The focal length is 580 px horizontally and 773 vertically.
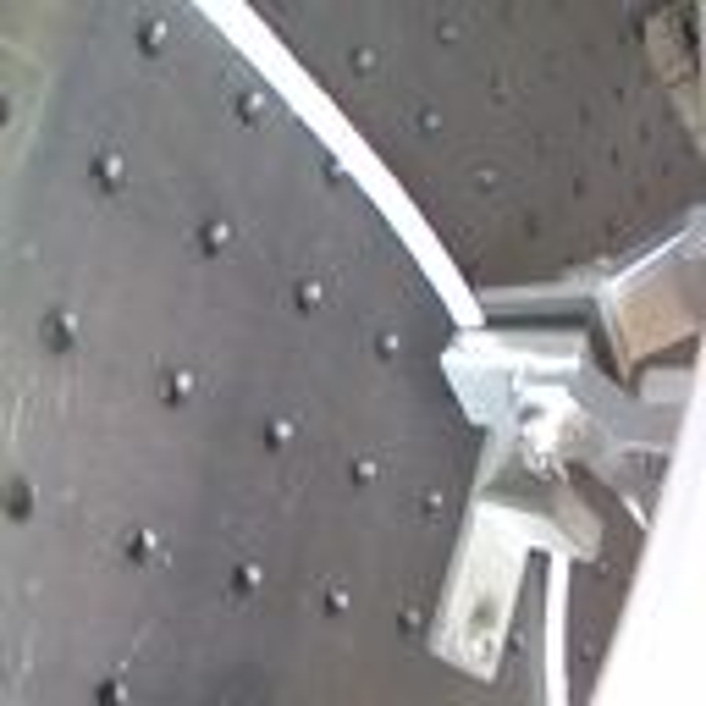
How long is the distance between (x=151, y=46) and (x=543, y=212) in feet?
0.433

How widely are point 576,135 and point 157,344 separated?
0.165 m

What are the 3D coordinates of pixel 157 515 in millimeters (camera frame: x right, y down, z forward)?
(-38, 24, 109)

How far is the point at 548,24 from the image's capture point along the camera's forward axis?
19.4 cm

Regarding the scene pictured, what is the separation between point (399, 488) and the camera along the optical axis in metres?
0.146

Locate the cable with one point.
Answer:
(344, 151)

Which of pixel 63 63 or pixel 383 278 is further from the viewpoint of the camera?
pixel 383 278

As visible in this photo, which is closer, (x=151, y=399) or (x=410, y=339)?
(x=151, y=399)

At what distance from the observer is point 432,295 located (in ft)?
0.506

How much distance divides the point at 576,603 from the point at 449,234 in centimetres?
11.7

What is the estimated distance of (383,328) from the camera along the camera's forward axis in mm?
144

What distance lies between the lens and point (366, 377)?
0.141m

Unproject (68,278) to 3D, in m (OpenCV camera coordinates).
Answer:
(-0.052, -0.010, 0.100)

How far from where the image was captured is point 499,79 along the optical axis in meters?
0.175

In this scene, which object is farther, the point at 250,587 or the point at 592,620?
the point at 592,620

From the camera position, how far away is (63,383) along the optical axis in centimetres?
9.9

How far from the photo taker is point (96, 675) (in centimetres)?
10.0

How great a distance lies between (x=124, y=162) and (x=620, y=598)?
0.725ft
